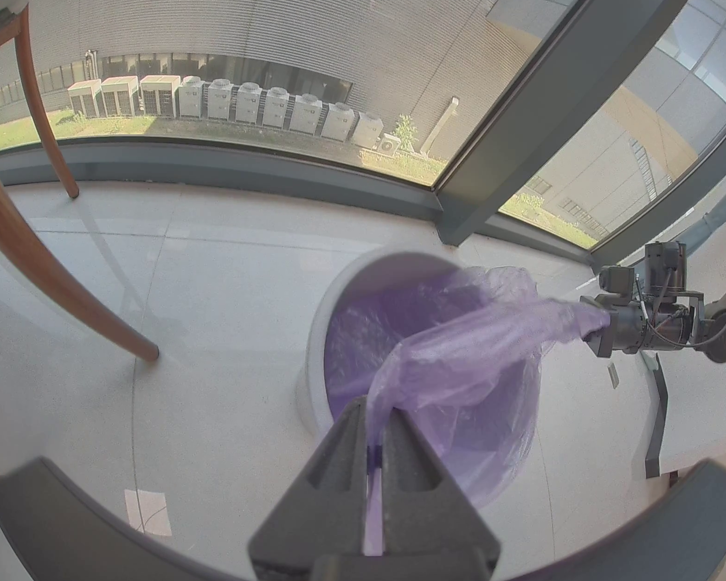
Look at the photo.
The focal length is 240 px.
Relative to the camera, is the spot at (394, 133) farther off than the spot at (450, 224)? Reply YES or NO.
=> NO
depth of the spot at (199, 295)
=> 33.9 cm
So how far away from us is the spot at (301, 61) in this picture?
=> 33.7 cm
